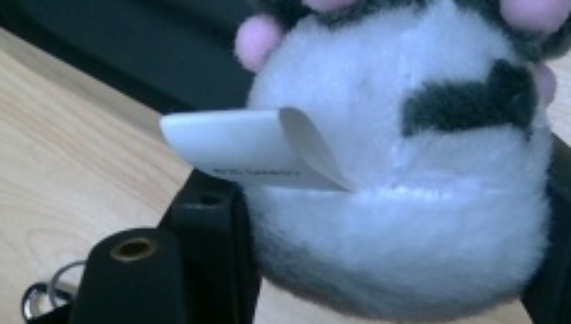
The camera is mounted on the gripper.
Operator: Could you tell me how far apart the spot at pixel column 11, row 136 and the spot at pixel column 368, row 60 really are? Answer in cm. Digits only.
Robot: 29.7
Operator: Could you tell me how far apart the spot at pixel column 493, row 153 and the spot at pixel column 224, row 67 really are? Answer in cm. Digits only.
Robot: 23.1
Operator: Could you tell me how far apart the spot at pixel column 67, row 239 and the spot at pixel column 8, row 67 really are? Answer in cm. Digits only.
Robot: 10.9
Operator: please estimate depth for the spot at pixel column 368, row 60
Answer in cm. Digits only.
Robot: 6.5
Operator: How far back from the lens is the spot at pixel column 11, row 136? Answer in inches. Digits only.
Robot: 12.3
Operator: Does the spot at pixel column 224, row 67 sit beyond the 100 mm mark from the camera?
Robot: yes
